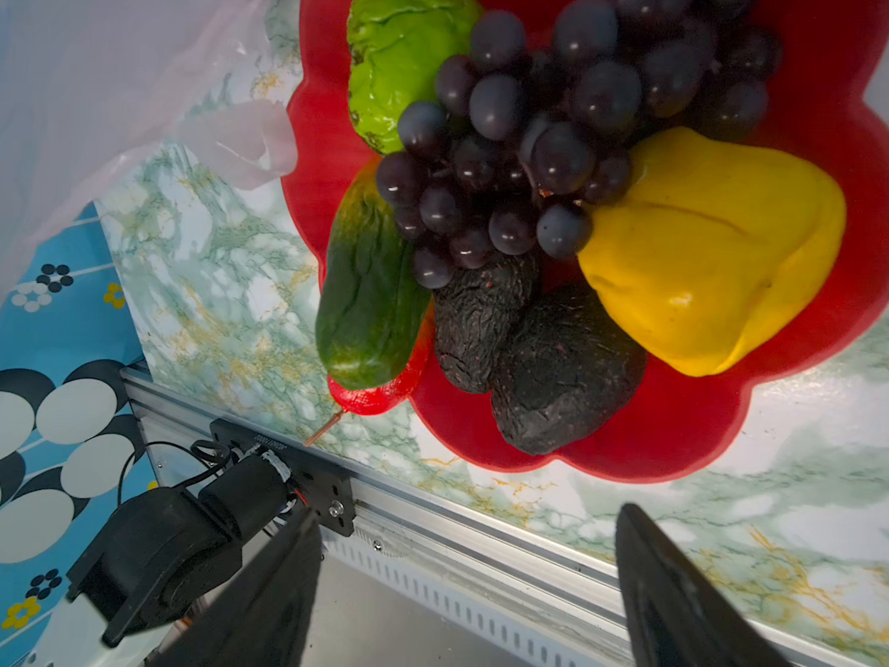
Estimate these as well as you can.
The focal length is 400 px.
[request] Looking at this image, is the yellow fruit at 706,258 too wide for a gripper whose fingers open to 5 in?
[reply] no
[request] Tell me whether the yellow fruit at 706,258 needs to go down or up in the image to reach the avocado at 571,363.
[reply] down
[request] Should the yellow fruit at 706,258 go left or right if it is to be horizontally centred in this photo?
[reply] left
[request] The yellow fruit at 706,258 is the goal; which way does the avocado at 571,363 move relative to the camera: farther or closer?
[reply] closer
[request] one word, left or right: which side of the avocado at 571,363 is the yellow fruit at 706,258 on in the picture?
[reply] right
